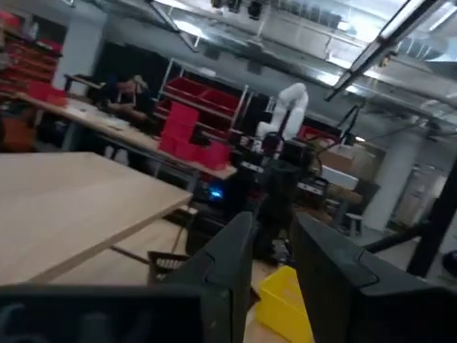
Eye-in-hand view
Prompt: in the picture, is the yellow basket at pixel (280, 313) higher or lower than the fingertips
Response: lower

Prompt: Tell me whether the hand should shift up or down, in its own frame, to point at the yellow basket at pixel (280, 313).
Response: down

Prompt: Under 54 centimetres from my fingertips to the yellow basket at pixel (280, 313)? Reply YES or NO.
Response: YES

